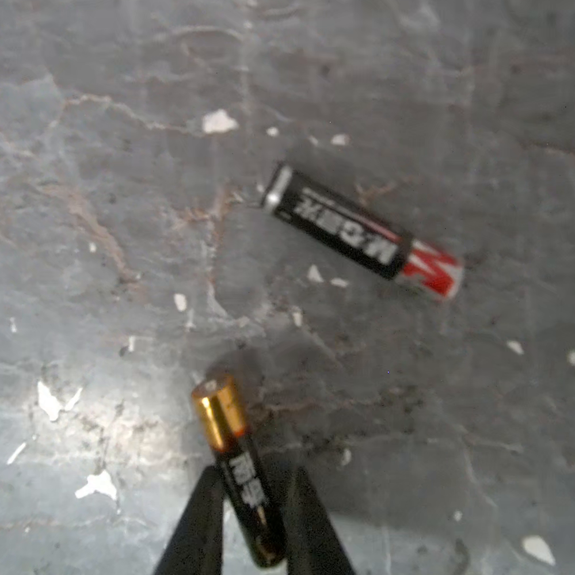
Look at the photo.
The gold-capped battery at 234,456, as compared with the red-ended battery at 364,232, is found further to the left in the image.
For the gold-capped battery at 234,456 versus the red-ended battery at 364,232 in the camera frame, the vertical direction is down.
